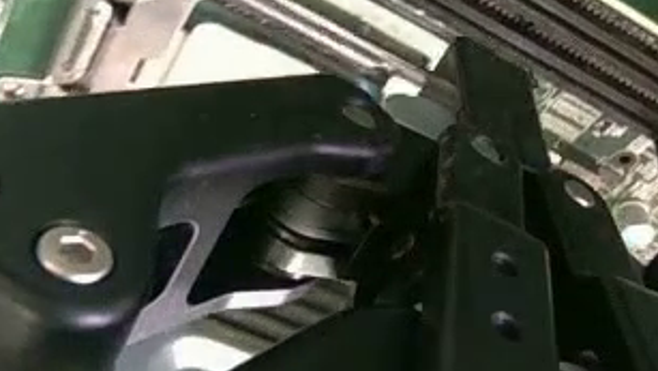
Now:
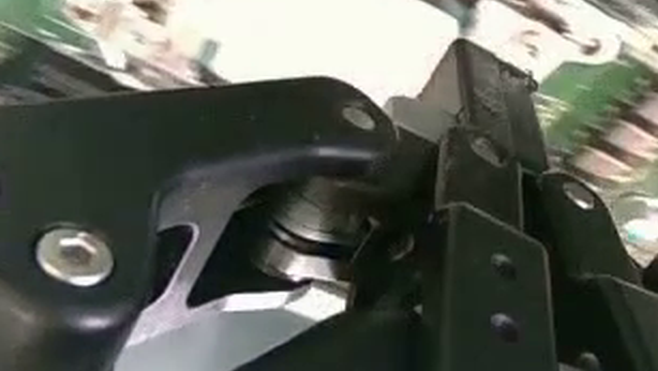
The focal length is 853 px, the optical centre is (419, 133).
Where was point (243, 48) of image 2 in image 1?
hidden
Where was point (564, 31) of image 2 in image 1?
hidden
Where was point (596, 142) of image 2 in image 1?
hidden
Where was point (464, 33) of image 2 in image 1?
hidden
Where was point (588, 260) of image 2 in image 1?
on the gripper
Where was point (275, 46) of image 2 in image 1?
hidden
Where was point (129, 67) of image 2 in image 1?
hidden
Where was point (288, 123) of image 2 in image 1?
on the gripper
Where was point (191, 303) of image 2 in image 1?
on the gripper
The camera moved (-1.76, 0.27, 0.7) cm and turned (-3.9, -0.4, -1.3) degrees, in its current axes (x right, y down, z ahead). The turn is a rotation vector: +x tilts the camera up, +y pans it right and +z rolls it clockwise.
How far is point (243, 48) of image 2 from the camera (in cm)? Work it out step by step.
Same point in image 1: hidden, so can't triangulate
Estimated depth ≈ 18.0 cm
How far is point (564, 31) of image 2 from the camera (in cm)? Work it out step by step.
Same point in image 1: hidden, so can't triangulate
Estimated depth ≈ 17.8 cm
